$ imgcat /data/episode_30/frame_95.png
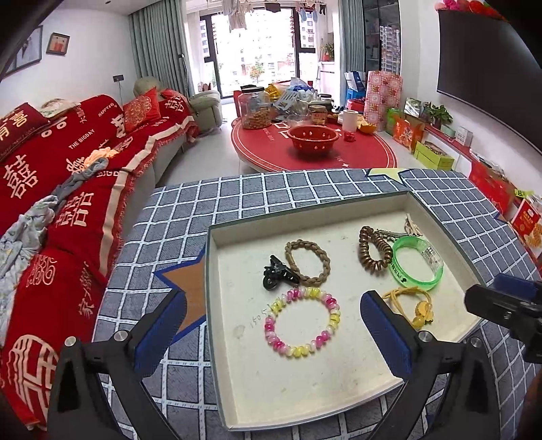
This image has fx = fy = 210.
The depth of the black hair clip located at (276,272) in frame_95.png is 20.3 centimeters.
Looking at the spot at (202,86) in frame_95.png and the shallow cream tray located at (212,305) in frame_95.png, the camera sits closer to the shallow cream tray located at (212,305) in frame_95.png.
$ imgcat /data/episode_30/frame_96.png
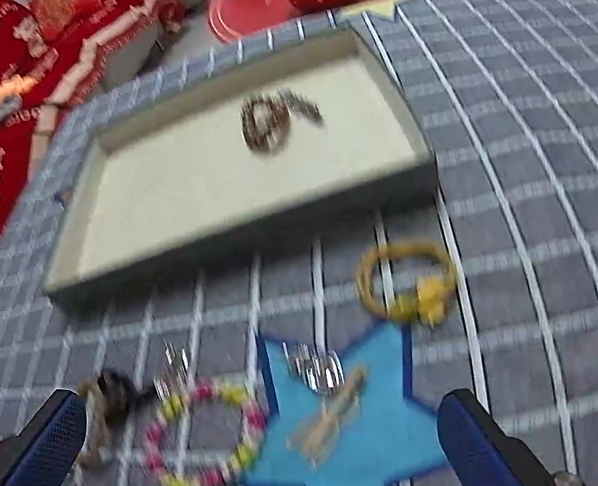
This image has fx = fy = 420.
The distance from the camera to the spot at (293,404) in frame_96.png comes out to 20.0 centimeters.
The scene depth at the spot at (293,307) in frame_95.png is 19.2 centimeters.
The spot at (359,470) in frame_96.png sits 17.0 centimeters from the camera.
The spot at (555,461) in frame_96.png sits 14.1 centimeters from the camera.
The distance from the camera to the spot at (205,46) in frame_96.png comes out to 195.4 centimeters.
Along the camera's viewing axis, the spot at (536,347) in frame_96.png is 17.5 centimeters out.
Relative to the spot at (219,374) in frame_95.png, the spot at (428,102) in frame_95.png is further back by 145.0 centimeters.
